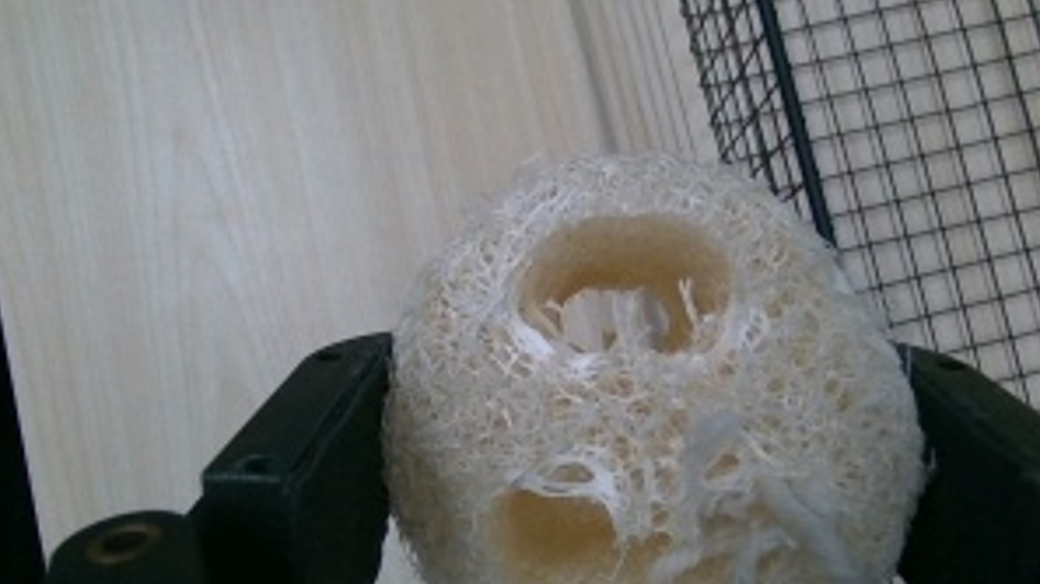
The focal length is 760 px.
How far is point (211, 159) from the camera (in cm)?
25.6
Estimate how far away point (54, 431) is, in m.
0.25
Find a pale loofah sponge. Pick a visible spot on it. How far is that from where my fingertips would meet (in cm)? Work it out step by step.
Where the fingertips would meet: at (612, 372), depth ≈ 11.2 cm
Pale loofah sponge: at (653, 442), depth ≈ 7.0 cm
Ahead = object depth − fingertip depth = 7.0 − 11.2 = -4.2 cm
Right of the fingertips ≈ 0.0 cm
Down from the fingertips ≈ 0.4 cm
Distance = √(ahead² + right² + down²) = √((-4.2)² + 0.0² + 0.4²) = 4.2 cm
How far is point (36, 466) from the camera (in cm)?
24.7
